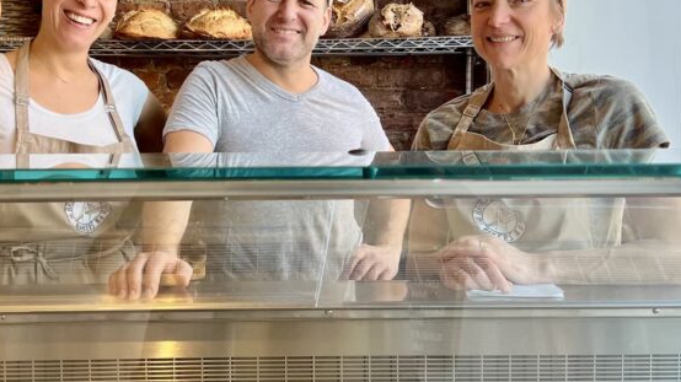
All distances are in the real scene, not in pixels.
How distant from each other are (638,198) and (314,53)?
2779mm

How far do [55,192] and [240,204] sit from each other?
1.03 feet

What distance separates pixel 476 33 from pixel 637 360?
917 millimetres

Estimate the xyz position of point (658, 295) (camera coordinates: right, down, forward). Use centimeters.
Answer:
(49, 16, 143)

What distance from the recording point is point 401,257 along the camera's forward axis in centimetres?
137

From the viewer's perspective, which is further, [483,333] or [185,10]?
[185,10]

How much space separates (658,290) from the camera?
4.71 feet

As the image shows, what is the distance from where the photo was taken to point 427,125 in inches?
86.3

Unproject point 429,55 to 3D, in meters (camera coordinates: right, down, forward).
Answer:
(0.39, -0.60, 4.08)

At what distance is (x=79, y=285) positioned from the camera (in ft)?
4.40

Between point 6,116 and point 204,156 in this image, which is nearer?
point 204,156

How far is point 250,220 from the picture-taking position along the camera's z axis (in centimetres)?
134

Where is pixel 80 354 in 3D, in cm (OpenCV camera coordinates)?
(-42, 26, 142)

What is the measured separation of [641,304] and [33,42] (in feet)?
5.42

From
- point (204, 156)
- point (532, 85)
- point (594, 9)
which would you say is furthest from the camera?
point (594, 9)

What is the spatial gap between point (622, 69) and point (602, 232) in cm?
255

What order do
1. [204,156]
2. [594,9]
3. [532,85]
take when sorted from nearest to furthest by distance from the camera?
1. [204,156]
2. [532,85]
3. [594,9]

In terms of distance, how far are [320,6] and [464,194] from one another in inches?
53.0

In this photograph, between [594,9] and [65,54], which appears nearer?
[65,54]

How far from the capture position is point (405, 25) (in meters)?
3.68

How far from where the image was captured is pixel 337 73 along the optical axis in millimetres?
4066

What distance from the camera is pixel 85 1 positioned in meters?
2.25

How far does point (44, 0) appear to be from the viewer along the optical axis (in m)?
2.31
